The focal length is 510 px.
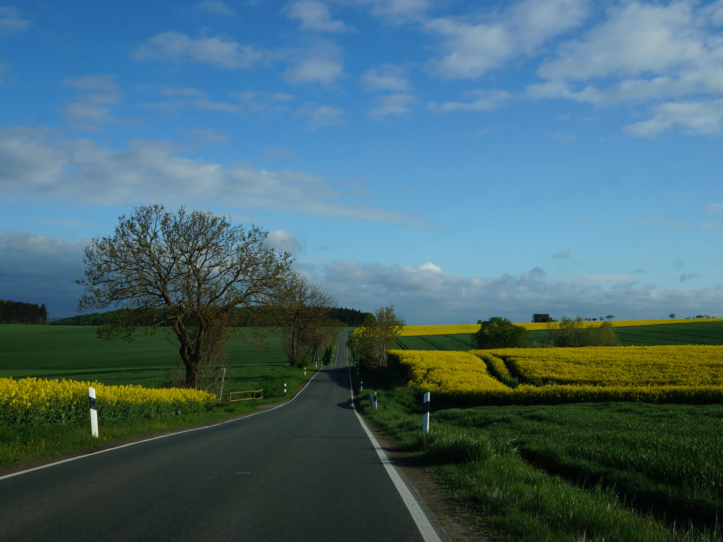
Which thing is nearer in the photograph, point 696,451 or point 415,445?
point 696,451

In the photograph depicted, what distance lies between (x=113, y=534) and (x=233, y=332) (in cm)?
2447

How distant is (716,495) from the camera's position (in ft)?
18.9

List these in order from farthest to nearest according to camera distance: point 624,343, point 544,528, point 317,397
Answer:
point 624,343 → point 317,397 → point 544,528

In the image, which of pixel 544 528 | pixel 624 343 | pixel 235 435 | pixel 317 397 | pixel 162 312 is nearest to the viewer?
pixel 544 528

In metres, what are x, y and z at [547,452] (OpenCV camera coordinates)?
(3.51, 3.44, 9.34)

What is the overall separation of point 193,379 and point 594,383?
21985 mm

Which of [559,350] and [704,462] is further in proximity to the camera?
[559,350]

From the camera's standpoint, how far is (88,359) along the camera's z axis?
261 ft

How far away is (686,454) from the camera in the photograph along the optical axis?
25.3ft

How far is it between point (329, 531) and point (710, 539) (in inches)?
133

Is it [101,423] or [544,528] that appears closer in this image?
[544,528]

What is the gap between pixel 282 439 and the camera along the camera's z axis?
39.6 ft

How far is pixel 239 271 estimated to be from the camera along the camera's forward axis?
27277mm

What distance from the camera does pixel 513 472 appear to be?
23.3 feet

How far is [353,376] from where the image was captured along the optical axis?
6572 centimetres

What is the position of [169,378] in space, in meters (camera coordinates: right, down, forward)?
(-12.95, 7.37, 35.88)

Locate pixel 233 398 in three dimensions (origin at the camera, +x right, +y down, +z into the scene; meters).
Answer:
(-9.73, 9.83, 39.95)

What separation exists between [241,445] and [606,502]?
24.0ft

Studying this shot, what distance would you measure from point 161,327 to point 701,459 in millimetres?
27395

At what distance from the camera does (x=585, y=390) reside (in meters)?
23.4

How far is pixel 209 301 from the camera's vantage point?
26856 millimetres

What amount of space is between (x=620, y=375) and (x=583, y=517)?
90.3 feet
